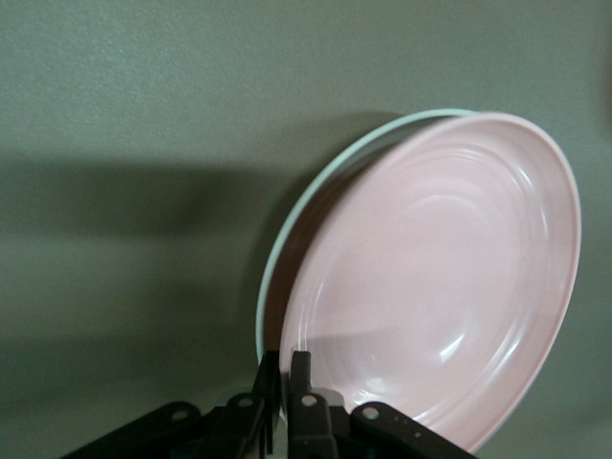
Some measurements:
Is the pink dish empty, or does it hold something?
Empty
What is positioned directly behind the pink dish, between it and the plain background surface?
A pale green dish is directly behind the pink dish.
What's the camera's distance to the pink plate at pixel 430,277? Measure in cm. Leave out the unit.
18.9
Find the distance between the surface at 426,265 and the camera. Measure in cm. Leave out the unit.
18.5
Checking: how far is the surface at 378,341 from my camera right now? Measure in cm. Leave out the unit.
18.7
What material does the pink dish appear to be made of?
The pink dish appears to be made of smooth, glossy plastic or ceramic.
